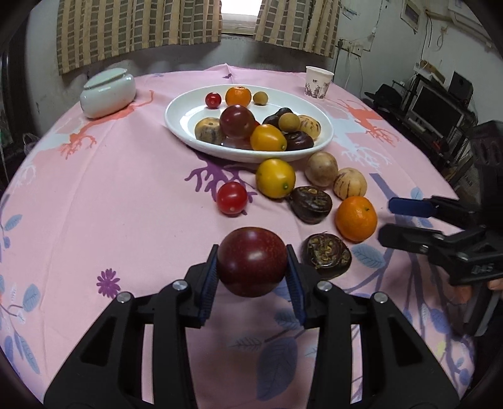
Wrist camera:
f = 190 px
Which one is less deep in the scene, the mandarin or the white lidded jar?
mandarin
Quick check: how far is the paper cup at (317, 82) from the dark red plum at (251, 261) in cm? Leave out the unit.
45.6
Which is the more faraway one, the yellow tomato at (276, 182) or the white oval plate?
white oval plate
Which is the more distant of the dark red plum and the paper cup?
paper cup
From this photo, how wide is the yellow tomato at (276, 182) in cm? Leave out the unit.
3.8
